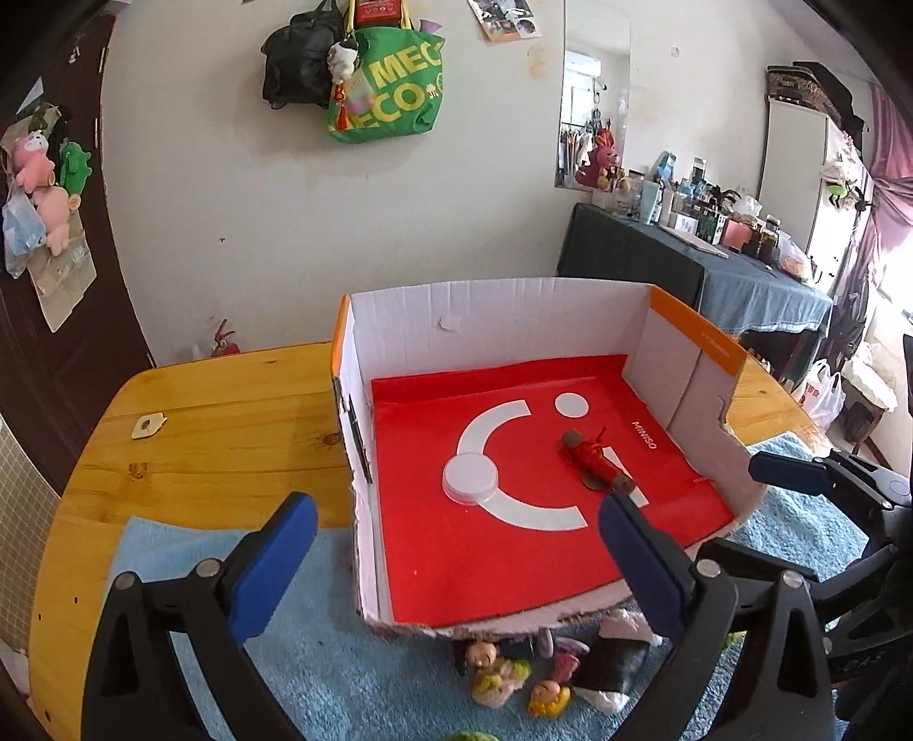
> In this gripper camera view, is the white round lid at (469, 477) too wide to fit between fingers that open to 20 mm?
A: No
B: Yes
B
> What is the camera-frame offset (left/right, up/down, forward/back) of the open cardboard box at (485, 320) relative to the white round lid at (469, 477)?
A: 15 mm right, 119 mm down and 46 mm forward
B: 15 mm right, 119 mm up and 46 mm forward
B
